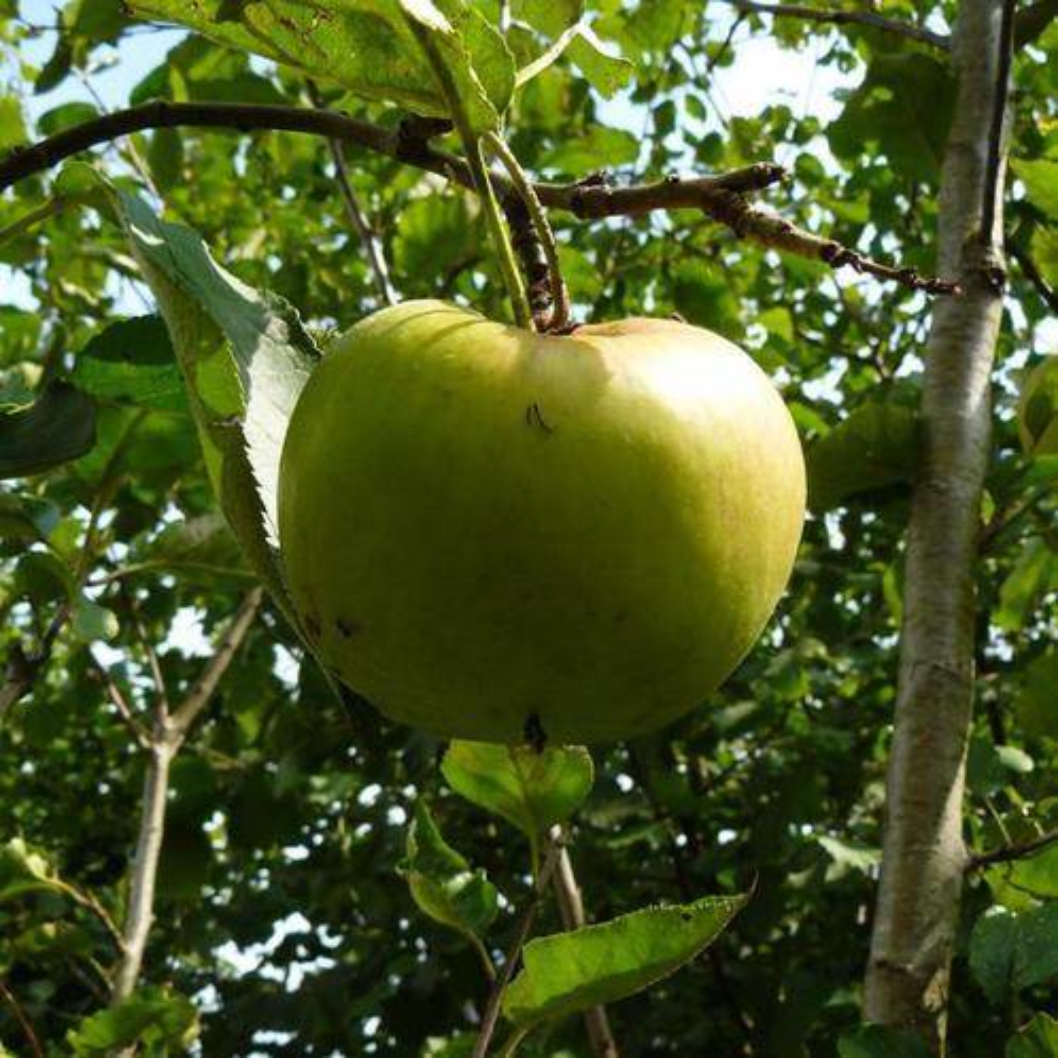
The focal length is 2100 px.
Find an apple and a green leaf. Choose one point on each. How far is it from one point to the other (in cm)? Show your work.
Apple: at (538, 519), depth: about 31.7 cm
Green leaf: at (228, 374), depth: about 35.2 cm
Gap in the image plane: about 5.7 cm
Depth gap = 35.2 - 31.7 = 3.5 cm
Straight-line distance = sqrt(gap in the image plane^2 + depth gap^2) = sqrt(5.7^2 + 3.5^2) = 6.7 cm
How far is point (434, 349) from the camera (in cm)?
32.8
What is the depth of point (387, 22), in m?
0.340
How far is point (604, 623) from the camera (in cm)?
32.5
